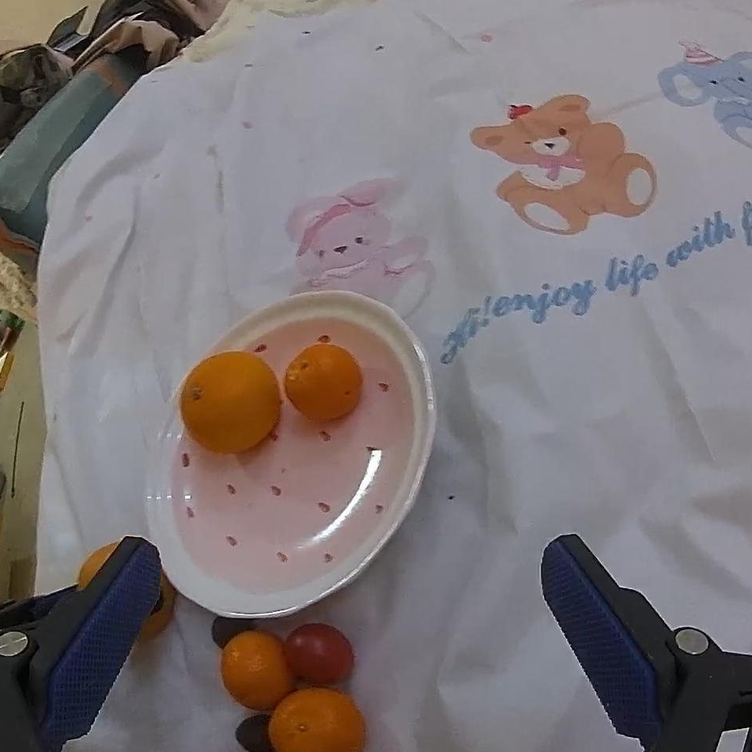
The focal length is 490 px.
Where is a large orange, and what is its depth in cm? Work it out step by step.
Location: (232, 402)
Opposite edges: (230, 351), (230, 453)
Size in the image = 453 - 351 = 102 px
True size ≈ 6.1 cm
Depth = focal length * true size / size in the image = 490 * 6.1 / 102 = 29.3 cm
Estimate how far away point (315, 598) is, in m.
0.207
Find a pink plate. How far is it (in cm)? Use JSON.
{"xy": [258, 534], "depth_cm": 27.5}
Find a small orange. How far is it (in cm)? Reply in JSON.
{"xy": [315, 727], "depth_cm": 18.1}
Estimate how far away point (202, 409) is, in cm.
27.7
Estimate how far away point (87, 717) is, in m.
0.065
